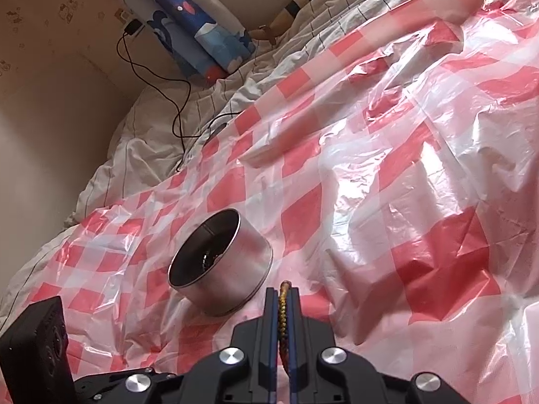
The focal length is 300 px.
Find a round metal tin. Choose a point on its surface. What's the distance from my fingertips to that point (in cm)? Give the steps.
Where the fingertips would meet: pixel (284, 307), depth ≈ 12.9 cm
Round metal tin: pixel (223, 269), depth ≈ 24.9 cm
Ahead = object depth - fingertip depth = 24.9 - 12.9 = 12.0 cm
Right of the fingertips ≈ -5.1 cm
Down from the fingertips ≈ 0.1 cm
Straight-line distance = √(ahead² + right² + down²) = √(12.0² + (-5.1)² + 0.1²) = 13.0 cm
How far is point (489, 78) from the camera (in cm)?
18.3
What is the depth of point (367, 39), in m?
0.369
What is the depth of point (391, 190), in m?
0.198
